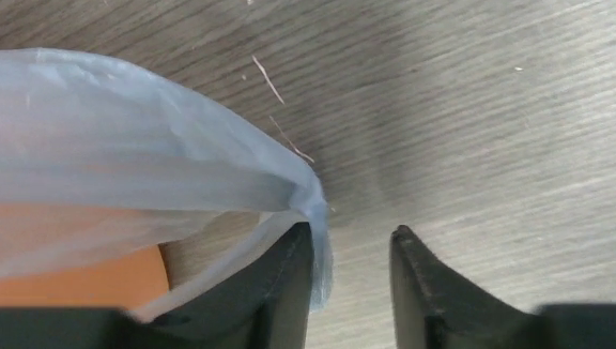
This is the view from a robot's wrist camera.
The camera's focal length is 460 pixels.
The z-distance from the camera to pixel [112, 33] is 0.155 meters.
From the camera's viewpoint, the closer of pixel [321, 38] and pixel [3, 100] is pixel [321, 38].
The straight-line distance between pixel [112, 33] and pixel [3, 100] is 0.042 meters.
The camera sees pixel [345, 30] at a depth of 0.136 meters.
Seen from the camera, pixel [117, 100] lies at a depth of 0.158 meters.
